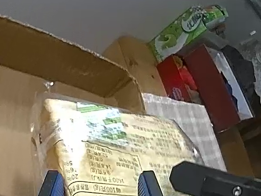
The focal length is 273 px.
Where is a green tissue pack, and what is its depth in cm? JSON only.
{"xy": [185, 26], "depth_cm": 91.5}
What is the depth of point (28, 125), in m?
0.28
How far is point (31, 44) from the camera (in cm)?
28.1
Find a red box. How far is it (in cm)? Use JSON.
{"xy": [190, 79], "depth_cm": 93.2}
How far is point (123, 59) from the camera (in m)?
0.92
